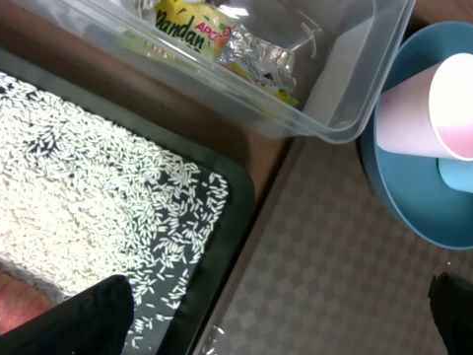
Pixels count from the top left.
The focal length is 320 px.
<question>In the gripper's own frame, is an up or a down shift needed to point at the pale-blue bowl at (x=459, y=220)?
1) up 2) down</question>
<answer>2</answer>
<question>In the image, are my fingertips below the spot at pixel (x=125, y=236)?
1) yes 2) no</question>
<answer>1</answer>
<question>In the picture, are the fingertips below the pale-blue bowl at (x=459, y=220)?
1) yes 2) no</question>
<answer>1</answer>
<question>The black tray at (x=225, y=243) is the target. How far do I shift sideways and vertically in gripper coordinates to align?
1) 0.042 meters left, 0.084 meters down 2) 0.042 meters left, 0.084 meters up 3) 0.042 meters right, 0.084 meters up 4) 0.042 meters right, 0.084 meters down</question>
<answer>1</answer>
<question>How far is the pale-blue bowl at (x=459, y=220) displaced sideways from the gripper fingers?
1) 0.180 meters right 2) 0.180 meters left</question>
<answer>1</answer>
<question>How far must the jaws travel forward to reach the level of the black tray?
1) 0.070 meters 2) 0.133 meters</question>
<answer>2</answer>
